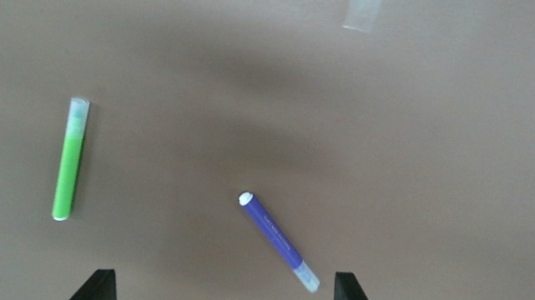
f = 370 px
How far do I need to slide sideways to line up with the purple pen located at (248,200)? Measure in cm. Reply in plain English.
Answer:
Laterally, the purple pen located at (248,200) lies away from the gripper tips by 0.8 cm to the right.
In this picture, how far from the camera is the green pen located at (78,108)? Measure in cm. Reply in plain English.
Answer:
From the lens, the green pen located at (78,108) is about 33.6 cm away.
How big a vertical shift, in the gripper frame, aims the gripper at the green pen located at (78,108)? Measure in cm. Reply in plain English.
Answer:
In the tool frame, the up-or-down offset from the tool line to the green pen located at (78,108) is 7.6 cm up.
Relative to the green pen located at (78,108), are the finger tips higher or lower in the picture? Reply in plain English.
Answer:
In the picture, the finger tips appear lower than the green pen located at (78,108).
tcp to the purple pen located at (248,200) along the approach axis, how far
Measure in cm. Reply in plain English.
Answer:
The forward distance from the fingertips along the approach axis to the purple pen located at (248,200) is 19.2 cm.
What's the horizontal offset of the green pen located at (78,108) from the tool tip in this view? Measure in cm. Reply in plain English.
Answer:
The horizontal offset in the image from the tool tip to the green pen located at (78,108) is 14.6 cm to the left.
